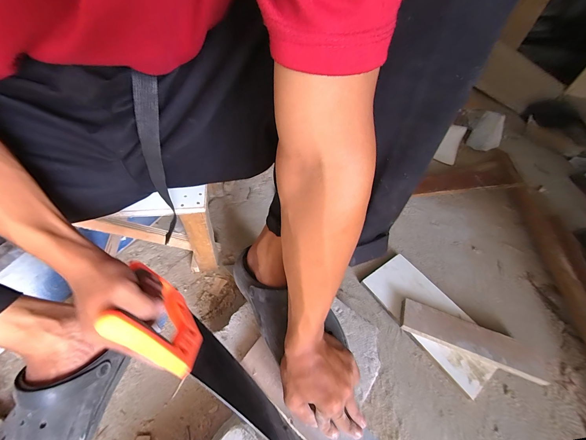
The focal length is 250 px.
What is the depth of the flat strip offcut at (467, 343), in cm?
50.3
